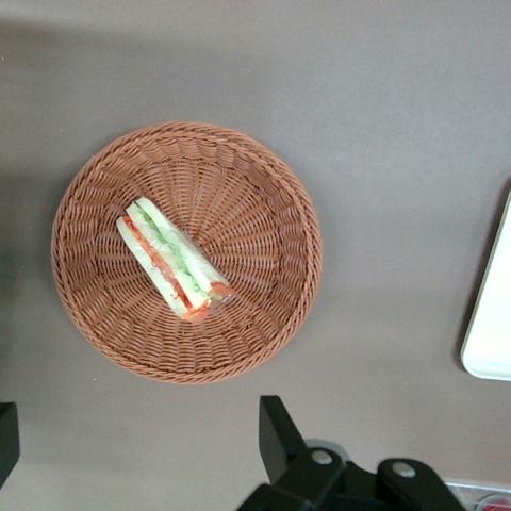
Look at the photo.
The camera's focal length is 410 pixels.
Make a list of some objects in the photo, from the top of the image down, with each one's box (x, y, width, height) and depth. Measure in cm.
round wicker basket: [51, 122, 271, 261], 47.4 cm
wrapped sandwich: [116, 197, 117, 126], 39.5 cm

